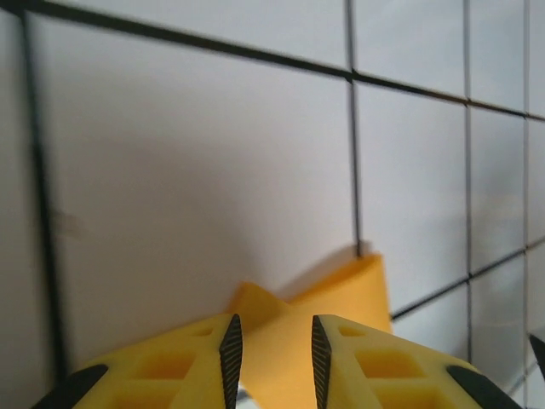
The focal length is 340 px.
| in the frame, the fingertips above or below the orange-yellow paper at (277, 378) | above |
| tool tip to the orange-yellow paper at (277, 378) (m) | 0.024 |
